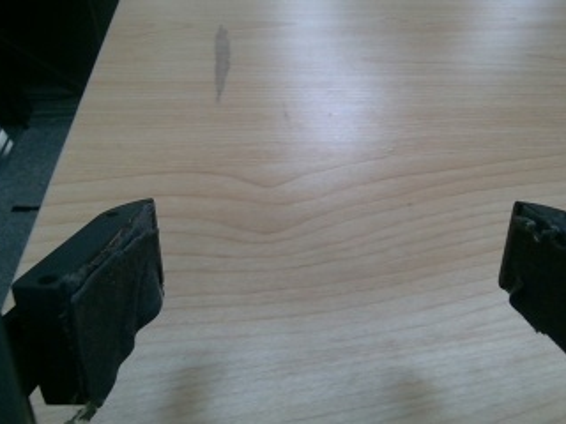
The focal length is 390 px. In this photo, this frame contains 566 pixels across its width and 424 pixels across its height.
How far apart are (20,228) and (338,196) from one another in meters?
1.005

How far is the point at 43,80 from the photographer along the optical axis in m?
1.179

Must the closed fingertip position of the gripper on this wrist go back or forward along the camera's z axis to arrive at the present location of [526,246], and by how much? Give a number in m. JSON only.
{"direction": "back", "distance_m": 0.032}

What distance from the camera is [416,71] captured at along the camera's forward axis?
0.765 ft

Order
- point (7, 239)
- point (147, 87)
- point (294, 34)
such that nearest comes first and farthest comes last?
point (147, 87) < point (294, 34) < point (7, 239)

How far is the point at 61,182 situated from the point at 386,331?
0.467 feet

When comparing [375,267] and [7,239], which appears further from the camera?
[7,239]

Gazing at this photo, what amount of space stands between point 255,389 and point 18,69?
4.477 ft

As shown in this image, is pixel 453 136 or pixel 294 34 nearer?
pixel 453 136

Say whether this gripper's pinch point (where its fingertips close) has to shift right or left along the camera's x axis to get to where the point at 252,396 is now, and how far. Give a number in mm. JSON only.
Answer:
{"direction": "left", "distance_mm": 21}

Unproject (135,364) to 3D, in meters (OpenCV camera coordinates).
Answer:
(-0.044, 0.046, 0.115)

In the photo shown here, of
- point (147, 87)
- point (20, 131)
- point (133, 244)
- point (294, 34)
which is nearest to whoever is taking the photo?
point (133, 244)

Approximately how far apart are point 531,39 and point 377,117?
0.164m

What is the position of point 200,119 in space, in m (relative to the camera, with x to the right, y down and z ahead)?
(-0.041, -0.047, 0.194)

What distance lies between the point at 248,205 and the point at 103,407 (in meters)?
0.084

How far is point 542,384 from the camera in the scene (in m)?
0.114

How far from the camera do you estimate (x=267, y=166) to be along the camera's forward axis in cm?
17.3

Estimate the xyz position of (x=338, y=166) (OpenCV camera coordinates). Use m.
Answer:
(0.025, -0.020, 0.174)

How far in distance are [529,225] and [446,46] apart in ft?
0.713

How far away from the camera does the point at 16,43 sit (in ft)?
3.497

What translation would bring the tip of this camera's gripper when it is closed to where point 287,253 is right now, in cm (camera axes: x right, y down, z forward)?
(-1.1, 0.8, 3.0)

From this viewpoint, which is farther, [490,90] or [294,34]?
[294,34]

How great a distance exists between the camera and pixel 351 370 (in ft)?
0.380

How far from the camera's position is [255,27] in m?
0.264

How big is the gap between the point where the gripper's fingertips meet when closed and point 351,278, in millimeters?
31

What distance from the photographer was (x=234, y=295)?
0.429ft

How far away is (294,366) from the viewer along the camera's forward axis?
0.116 m
